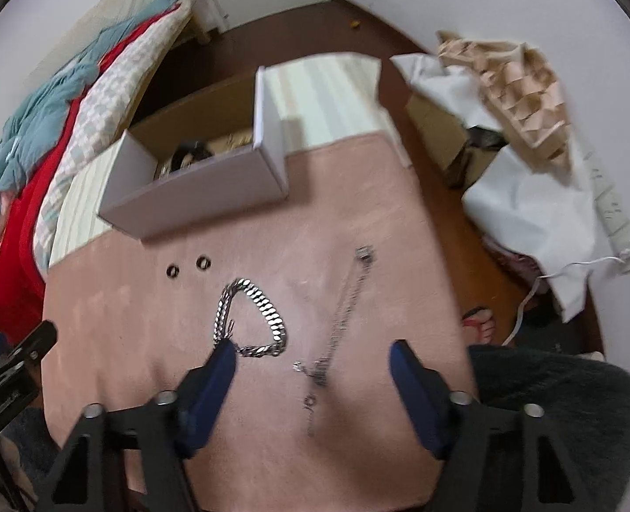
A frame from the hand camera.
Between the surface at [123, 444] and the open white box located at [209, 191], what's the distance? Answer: 7.7 inches
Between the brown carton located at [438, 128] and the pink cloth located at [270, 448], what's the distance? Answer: 28.6 inches
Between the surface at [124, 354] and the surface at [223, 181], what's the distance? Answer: 8.0 inches
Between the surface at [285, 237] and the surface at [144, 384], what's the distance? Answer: 7.7 inches
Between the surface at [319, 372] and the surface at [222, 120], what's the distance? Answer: 10.8 inches
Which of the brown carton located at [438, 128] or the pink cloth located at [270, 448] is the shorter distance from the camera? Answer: the pink cloth
